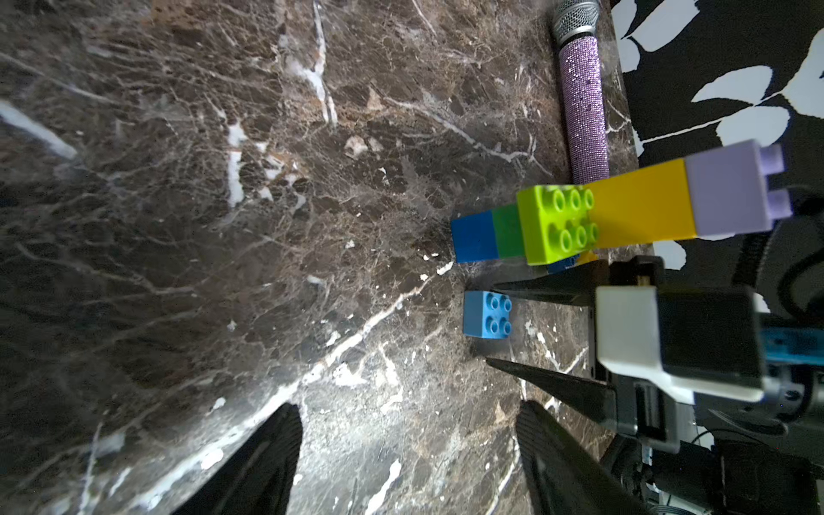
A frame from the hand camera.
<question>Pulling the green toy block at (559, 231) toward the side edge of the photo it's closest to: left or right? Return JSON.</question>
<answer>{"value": "right"}</answer>
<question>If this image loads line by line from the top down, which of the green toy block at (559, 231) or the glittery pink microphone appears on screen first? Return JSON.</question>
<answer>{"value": "the glittery pink microphone"}</answer>
